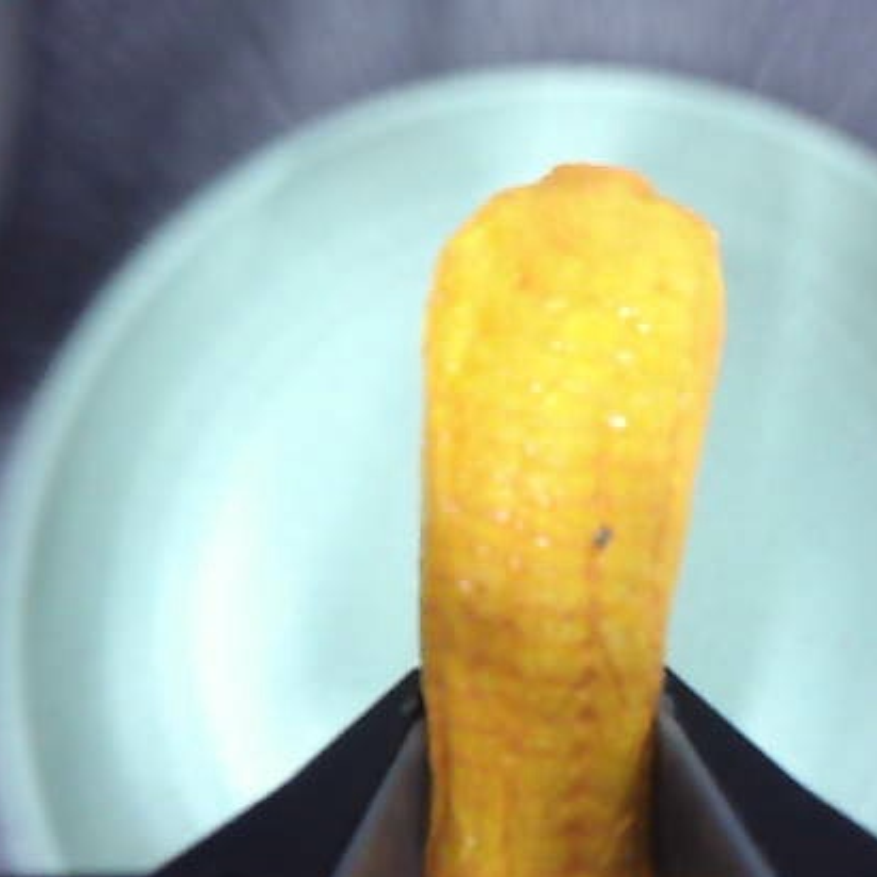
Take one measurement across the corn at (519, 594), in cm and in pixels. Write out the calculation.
Physical size: about 2.8 cm
Endpoints: (422, 591), (671, 599)
Size in the image = sqrt((671 - 422)^2 + (599 - 591)^2) = 249 px
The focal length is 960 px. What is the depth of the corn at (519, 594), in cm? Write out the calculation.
Depth = focal length * physical size / size in the image = 960 * 2.8 / 249 = 10.8 cm
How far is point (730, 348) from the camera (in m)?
0.20
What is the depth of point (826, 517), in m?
0.20
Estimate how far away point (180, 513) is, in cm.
18.6
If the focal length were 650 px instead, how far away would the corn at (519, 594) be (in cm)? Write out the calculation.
Depth = focal length * physical size / size in the image = 650 * 2.8 / 249 = 7.3 cm
